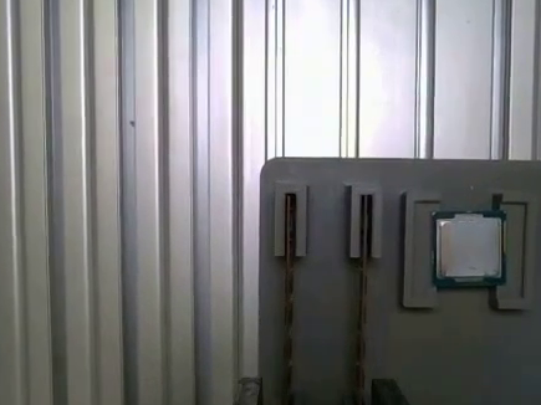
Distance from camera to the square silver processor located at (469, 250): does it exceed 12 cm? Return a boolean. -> True
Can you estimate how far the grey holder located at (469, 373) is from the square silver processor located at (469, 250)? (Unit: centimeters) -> About 6.6 cm.
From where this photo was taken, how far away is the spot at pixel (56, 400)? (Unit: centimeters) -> About 26.5 cm.
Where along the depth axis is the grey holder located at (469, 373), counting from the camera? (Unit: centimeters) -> About 24.5 cm.
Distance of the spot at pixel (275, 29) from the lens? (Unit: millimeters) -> About 263 mm.
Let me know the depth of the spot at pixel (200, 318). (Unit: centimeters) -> About 26.1 cm.
